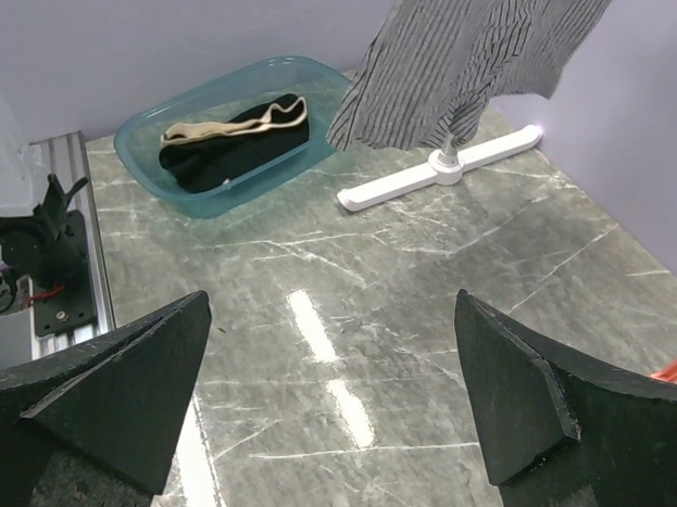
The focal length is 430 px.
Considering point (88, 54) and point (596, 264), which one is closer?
point (596, 264)

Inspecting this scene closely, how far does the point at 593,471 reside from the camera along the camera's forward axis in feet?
0.217

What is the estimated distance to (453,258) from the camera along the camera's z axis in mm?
595

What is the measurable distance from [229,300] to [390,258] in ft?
0.735

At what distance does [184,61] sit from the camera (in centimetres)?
73.5

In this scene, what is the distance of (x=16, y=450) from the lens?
0.065m

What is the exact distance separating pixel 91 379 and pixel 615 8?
692 millimetres

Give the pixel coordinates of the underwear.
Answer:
(467, 56)

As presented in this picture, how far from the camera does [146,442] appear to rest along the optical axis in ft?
0.344

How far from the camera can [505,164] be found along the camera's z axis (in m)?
0.705

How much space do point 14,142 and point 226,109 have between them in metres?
0.391

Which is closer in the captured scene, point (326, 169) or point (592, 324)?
point (592, 324)

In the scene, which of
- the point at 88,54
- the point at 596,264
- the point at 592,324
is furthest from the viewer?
the point at 88,54

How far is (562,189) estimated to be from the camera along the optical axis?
0.672 metres

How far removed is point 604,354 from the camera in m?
0.512

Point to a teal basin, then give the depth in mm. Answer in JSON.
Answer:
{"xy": [142, 126], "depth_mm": 663}

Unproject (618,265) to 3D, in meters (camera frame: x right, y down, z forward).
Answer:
(0.392, 0.017, 0.587)

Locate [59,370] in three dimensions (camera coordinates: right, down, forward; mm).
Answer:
(-53, 22, 81)

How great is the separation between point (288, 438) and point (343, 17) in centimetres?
73.2
